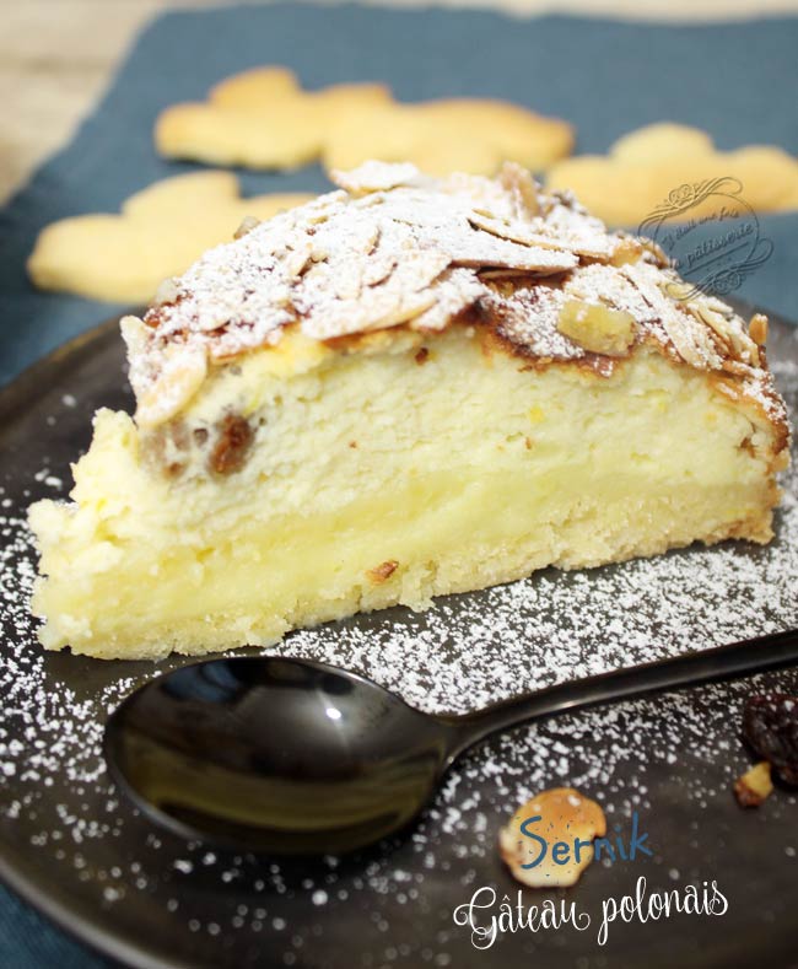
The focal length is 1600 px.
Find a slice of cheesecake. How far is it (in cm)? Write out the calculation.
Position in the image: (405, 421)
Edge pixels: (31, 513), (761, 329)
Size in pixels = √((761 - 31)² + (513 - 329)²) = 753 px
Actual size ≈ 10.7 cm
Depth = focal length × actual size / size in pixels = 1600 × 10.7 / 753 = 22.7 cm
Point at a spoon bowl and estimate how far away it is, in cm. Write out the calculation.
Position in the image: (275, 755)
Edge pixels: (106, 741), (442, 768)
Size in pixels = √((442 - 106)² + (768 - 741)²) = 337 px
Actual size ≈ 4.2 cm
Depth = focal length × actual size / size in pixels = 1600 × 4.2 / 337 = 19.9 cm
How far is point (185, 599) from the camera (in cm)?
22.5
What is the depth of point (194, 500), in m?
0.218
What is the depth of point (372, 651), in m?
0.225
